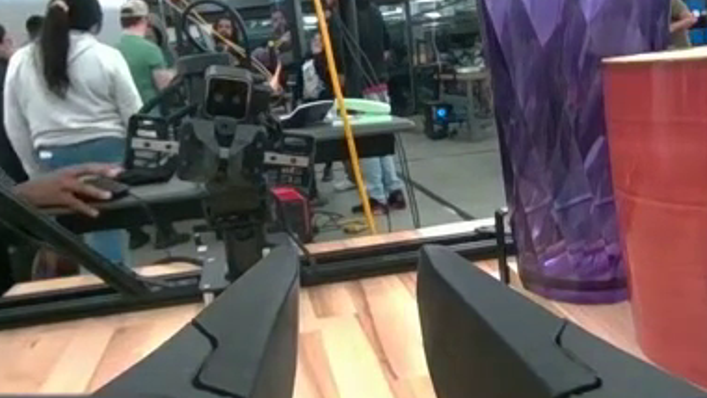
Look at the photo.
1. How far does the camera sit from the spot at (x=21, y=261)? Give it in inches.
33.0 inches
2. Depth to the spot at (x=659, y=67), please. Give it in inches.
8.2 inches
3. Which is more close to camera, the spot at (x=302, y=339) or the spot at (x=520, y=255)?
the spot at (x=520, y=255)
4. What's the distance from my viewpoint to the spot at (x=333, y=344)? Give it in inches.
24.1 inches
